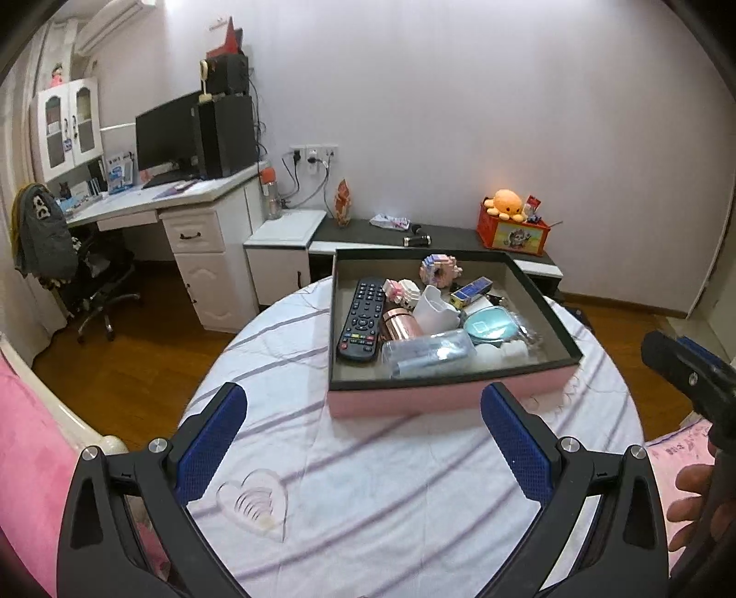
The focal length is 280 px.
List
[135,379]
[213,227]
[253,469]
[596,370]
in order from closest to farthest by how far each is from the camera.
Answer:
1. [253,469]
2. [596,370]
3. [213,227]
4. [135,379]

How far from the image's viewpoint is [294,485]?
0.669 ft

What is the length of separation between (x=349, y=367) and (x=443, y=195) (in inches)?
49.59

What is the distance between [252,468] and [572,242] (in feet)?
6.072

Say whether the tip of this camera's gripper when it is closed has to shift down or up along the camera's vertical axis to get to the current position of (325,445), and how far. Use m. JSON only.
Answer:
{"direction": "down", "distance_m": 0.098}

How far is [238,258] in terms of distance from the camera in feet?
3.787

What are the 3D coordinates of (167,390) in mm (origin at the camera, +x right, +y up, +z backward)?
(-878, -399, -1025)

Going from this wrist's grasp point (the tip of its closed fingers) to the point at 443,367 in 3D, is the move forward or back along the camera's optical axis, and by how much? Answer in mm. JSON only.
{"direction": "forward", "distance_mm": 124}

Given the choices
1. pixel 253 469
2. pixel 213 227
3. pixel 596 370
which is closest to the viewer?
pixel 253 469

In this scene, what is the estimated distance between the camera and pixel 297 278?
1.268m

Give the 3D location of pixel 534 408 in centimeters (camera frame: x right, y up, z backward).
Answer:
(19.6, -11.9, -26.0)

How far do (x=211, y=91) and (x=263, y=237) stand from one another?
2.409ft

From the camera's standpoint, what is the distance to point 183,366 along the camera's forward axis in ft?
3.737

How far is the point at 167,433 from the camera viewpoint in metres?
0.864

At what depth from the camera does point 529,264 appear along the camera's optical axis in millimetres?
1135

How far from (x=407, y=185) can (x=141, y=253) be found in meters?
2.053

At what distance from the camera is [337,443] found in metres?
0.241

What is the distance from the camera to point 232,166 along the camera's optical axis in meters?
1.049

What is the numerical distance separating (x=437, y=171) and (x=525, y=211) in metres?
0.503

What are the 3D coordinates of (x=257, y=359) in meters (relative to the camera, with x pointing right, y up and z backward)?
(-0.122, -0.067, -0.315)

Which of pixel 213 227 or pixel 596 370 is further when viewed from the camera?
pixel 213 227

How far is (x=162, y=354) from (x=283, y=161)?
3.854ft

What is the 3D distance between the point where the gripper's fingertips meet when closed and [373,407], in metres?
0.138

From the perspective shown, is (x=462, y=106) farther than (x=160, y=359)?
No

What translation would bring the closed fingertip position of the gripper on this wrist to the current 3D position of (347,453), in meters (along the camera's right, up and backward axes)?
(-0.012, -0.103, -0.103)

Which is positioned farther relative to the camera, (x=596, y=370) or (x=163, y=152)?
(x=163, y=152)

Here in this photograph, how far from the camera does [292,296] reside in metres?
0.417
